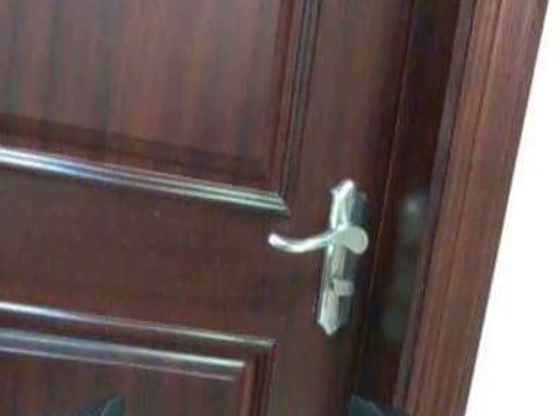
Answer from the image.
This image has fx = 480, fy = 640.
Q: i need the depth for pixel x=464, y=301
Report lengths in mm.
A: 507 millimetres or so.
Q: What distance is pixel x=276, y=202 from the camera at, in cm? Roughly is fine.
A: 57 centimetres, roughly.
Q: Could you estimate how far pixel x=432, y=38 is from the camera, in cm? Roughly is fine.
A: Somewhere near 54 centimetres.
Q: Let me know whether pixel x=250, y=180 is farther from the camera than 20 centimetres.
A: yes
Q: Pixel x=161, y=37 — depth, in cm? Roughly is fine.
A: The camera is 53 centimetres from pixel x=161, y=37.
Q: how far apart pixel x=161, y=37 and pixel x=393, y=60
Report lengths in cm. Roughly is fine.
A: I get 27 centimetres.
